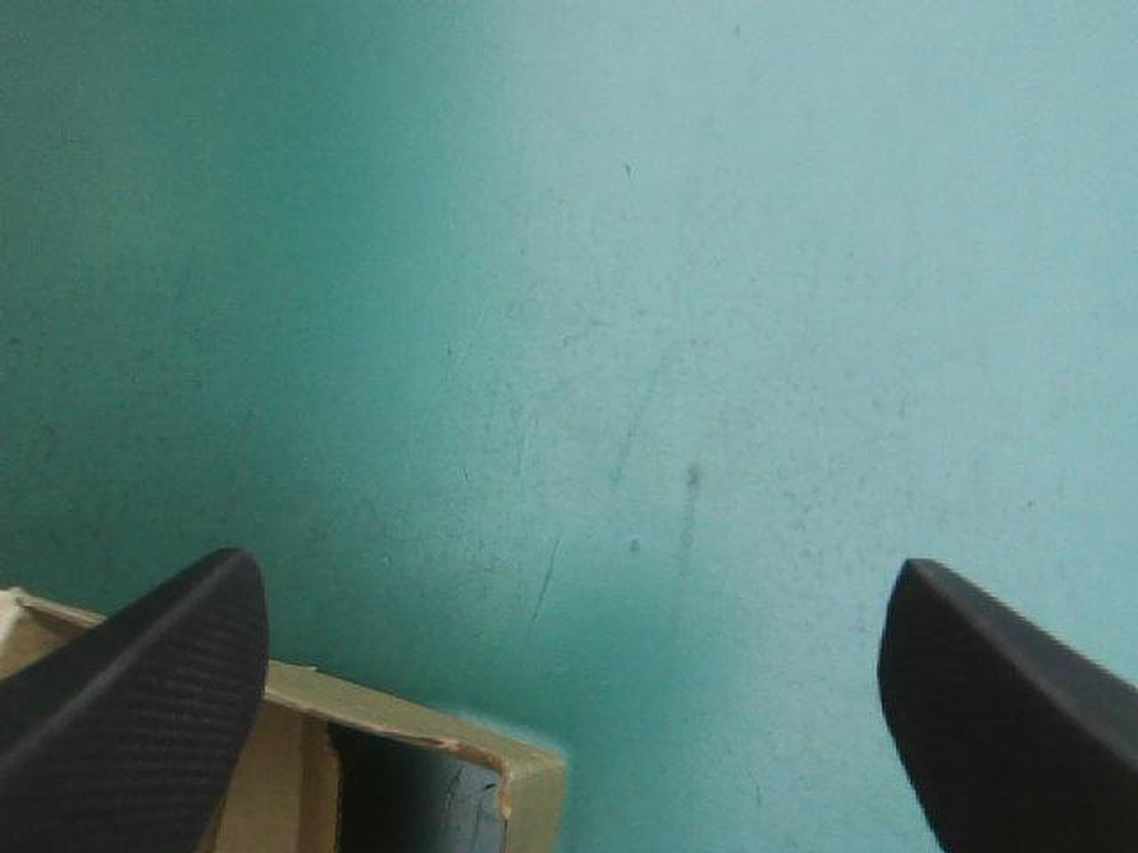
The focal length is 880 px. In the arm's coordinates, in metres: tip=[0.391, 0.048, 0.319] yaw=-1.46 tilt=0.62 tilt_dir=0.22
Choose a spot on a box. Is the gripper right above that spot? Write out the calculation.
Box: pixel (349, 768)
Spot straight below the gripper: (611, 614)
Gap right in the image: about -0.102 m
Gap up in the image: about -0.059 m
Image right, in the arm's axes = (cos(yaw), sin(yaw)) = (cos(-1.46), sin(-1.46)) = (0.111, -0.994)
Image up, in the arm's axes = (-sin(yaw), cos(yaw)) = (0.994, 0.111)
Move = gap right * image right + gap up * image up = -0.102 * (0.111, -0.994) + (-0.059) * (0.994, 0.111) = (-0.070, 0.095) m
Goal = tip + move = (0.391, 0.048) + (-0.070, 0.095) = (0.321, 0.143) m
Distance to move = sqrt((-0.070)^2 + 0.095^2) = 0.118 m
Lined up (within 0.02 m)? 0.118 >= 0.02, so no
